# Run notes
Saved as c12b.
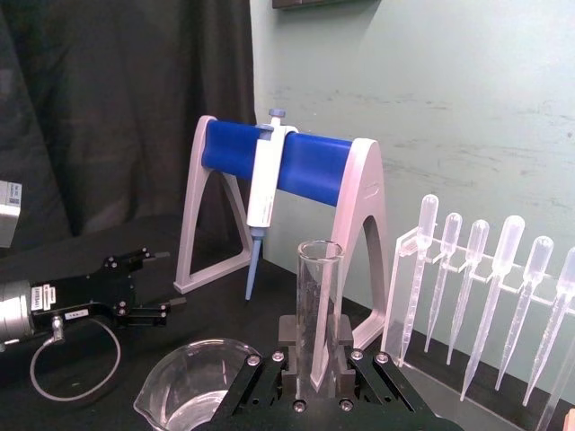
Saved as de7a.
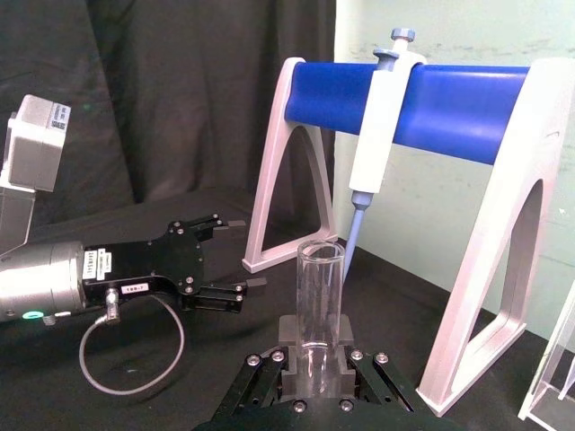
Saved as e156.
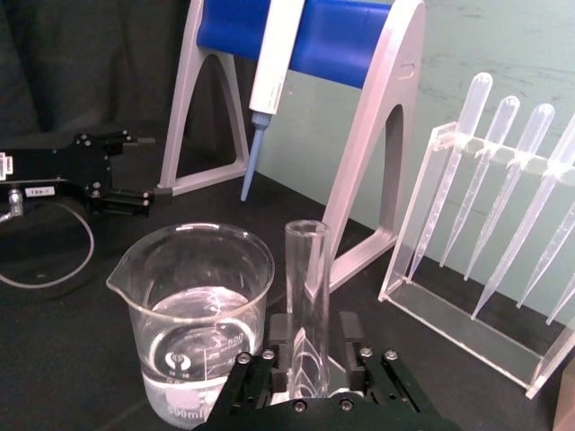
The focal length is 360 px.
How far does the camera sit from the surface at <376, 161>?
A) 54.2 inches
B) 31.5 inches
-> B) 31.5 inches
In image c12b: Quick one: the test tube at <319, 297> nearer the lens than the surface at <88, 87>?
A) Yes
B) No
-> A) Yes
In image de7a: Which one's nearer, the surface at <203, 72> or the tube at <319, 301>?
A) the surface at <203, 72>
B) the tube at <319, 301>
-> B) the tube at <319, 301>
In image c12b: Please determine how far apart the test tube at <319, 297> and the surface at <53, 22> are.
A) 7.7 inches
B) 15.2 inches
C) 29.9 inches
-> C) 29.9 inches
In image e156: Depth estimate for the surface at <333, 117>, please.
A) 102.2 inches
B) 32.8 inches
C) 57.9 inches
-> B) 32.8 inches
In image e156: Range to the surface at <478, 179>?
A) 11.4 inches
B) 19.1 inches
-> A) 11.4 inches
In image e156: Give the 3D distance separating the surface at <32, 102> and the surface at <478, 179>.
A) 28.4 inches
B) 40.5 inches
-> A) 28.4 inches
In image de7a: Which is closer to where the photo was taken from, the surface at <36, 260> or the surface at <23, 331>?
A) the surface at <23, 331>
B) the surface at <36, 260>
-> B) the surface at <36, 260>
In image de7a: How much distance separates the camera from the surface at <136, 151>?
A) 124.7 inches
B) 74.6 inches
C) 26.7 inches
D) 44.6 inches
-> C) 26.7 inches
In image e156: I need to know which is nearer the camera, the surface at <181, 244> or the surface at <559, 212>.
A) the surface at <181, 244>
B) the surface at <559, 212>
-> A) the surface at <181, 244>
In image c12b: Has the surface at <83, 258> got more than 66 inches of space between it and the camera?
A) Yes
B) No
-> B) No
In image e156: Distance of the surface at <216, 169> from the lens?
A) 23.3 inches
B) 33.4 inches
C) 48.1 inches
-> A) 23.3 inches
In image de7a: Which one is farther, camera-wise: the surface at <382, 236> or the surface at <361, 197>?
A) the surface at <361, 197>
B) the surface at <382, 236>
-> B) the surface at <382, 236>
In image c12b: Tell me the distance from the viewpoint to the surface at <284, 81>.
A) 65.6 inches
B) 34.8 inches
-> B) 34.8 inches
